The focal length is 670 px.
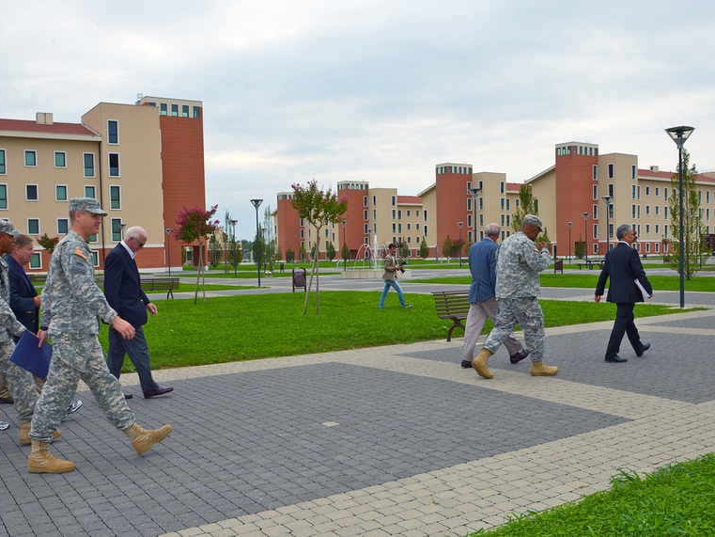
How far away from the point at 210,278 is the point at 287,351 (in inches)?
1332

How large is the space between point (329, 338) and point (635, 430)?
689 cm

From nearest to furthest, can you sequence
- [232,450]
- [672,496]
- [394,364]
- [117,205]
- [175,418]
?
[672,496], [232,450], [175,418], [394,364], [117,205]

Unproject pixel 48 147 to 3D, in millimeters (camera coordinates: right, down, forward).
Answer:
(-27014, -10592, 57800)

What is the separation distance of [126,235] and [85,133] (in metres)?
58.3

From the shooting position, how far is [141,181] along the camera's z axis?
62.6 metres

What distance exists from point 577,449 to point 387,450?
4.83ft

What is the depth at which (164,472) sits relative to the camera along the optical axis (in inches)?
192

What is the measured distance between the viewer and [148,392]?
24.6 feet

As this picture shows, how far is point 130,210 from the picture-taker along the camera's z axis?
2443 inches

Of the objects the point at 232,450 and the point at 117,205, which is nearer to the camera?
the point at 232,450

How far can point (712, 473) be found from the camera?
446 cm

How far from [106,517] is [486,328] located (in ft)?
33.5

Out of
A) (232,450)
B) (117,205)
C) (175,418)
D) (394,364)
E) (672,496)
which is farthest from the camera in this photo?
(117,205)

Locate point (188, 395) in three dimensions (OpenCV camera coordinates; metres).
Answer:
(-1.93, 1.45, 7.61)

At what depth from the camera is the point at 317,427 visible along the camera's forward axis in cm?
608

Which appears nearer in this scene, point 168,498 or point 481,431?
point 168,498

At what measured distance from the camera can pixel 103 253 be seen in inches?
2284

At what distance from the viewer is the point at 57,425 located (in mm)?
4991

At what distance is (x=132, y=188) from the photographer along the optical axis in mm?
62164

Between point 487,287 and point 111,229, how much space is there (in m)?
56.9

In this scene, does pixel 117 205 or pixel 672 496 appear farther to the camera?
pixel 117 205

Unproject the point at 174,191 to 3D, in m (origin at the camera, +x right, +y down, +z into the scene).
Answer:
(-19.57, -8.22, 71.20)
